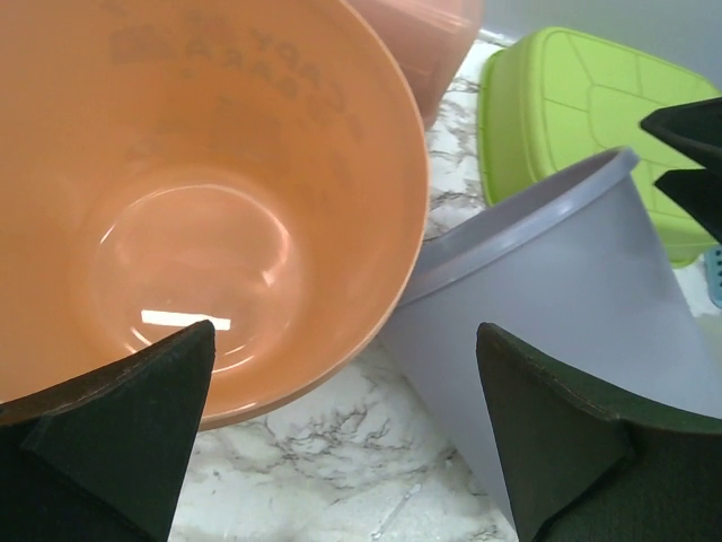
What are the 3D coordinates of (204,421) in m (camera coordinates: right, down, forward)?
(-0.061, 0.056, 0.169)

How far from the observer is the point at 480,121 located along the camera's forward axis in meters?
0.549

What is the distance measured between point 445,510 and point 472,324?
0.254 m

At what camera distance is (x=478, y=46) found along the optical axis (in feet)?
1.925

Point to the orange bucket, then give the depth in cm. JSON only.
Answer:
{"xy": [203, 192], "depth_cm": 37.7}

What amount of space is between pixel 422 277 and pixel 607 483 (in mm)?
202

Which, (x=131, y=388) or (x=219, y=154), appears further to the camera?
(x=219, y=154)

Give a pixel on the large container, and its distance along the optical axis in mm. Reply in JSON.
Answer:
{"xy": [564, 294], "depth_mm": 258}

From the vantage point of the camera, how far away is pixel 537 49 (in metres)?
0.507

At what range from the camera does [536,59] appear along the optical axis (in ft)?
1.650

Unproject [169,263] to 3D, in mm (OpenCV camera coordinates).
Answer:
(-162, -11, 366)

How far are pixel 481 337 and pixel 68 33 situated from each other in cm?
25.2

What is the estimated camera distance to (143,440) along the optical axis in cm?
10.0

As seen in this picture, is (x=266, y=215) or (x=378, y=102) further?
(x=266, y=215)

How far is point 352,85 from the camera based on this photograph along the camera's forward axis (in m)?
0.252

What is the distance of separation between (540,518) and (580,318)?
19.1 centimetres

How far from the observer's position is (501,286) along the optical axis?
256 millimetres

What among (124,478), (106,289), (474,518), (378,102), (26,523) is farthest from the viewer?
(474,518)

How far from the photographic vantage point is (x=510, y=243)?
0.245 meters
